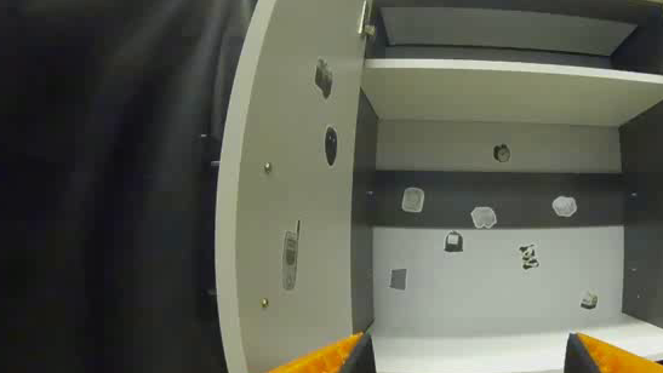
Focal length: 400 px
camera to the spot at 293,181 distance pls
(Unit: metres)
Close to 0.282 metres.
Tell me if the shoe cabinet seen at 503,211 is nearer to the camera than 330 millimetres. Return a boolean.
false
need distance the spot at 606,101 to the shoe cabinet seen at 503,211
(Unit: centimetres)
It comes to 28.6 centimetres.
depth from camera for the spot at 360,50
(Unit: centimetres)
The camera is 45.3 centimetres from the spot at 360,50.
